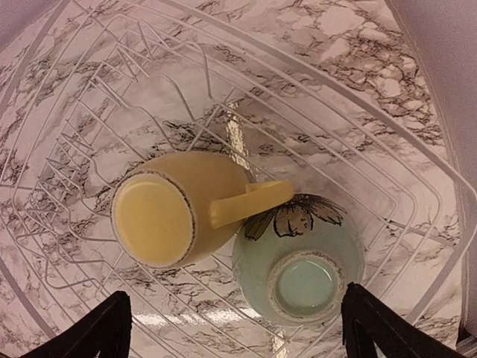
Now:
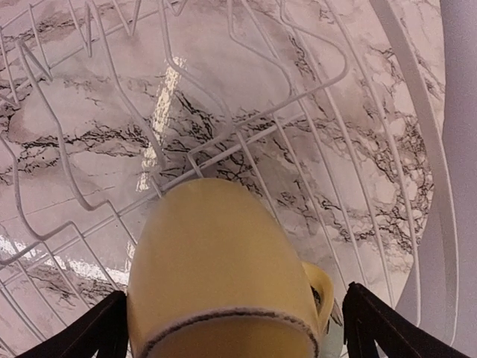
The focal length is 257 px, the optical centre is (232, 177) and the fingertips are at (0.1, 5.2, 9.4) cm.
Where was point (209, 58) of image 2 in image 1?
[172, 92]
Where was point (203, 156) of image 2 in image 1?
[195, 149]
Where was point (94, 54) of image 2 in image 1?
[112, 127]
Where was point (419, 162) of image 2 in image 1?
[385, 59]
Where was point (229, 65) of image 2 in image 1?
[185, 89]
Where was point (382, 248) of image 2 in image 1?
[392, 151]
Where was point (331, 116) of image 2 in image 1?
[271, 76]
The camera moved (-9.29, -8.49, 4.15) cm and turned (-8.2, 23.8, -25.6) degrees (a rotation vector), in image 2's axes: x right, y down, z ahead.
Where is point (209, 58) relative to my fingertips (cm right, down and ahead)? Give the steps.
Same point in image 1: (172, 92)
Lens distortion: large, but it has little effect on this depth
With the camera's turn undone = (172, 92) rotated by (8.2, -23.8, 25.6) degrees = (102, -20)
Shift in x = 102 - 209 = -107 px
Pixels from centre = 102 - 232 = -130 px
Depth = (focal length × move right - pixels from centre × move ahead) / shift = (257 × (-9.29) - (-130) × 4.15) / (-107) = (-2387.53 - (-539.5)) / (-107) = -1848.03 / (-107) = 17.3 cm
Right of the camera ≈ -1.7 cm
Down from the camera ≈ -8.6 cm
From the fingertips = (right, down, depth) - fingertips = (-1.7, -8.6, 17.3) - (0.1, 5.2, 9.4) = (-1.8, -13.8, 7.9) cm
Would closing now pinch that exact spot? no
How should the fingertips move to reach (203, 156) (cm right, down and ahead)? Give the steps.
Same point in image 1: (195, 149)
Lens distortion: small
With the camera's turn undone = (195, 149) rotated by (8.2, -23.8, 25.6) degrees = (102, 62)
Shift in x = 102 - 203 = -101 px
Pixels from centre = 102 - 232 = -130 px
Depth = (focal length × move right - pixels from centre × move ahead) / shift = (257 × (-9.29) - (-130) × 4.15) / (-101) = (-2387.53 - (-539.5)) / (-101) = -1848.03 / (-101) = 18.3 cm
Right of the camera = (x - centre x) × depth / focal length = (203 - 232) × 18.3 / 257 = -2.1 cm
Down from the camera = (y - centre y) × depth / focal length = (156 - 177) × 18.3 / 257 = -1.5 cm
From the fingertips = (right, down, depth) - fingertips = (-2.1, -1.5, 18.3) - (0.1, 5.2, 9.4) = (-2.2, -6.7, 8.9) cm
Would closing now pinch that exact spot? no
